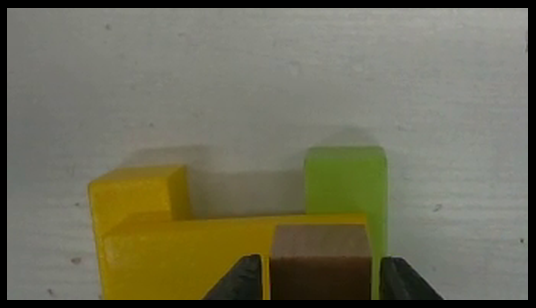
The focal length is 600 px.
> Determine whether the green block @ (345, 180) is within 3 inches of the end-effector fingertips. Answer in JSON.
{"estimate": true}
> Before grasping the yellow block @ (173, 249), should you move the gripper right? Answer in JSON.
{"estimate": false}
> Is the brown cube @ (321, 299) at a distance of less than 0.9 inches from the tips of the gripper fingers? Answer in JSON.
{"estimate": true}
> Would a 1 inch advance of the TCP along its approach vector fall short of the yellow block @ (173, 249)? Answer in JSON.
{"estimate": false}
